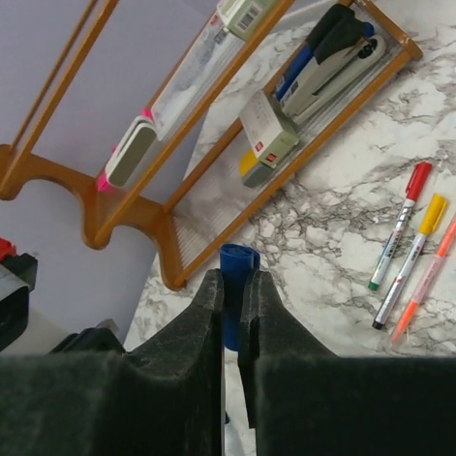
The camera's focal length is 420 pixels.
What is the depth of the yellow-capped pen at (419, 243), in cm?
40.6
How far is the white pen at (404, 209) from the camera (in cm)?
42.9
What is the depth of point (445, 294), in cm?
38.0
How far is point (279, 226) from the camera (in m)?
0.573
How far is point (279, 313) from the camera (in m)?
0.101
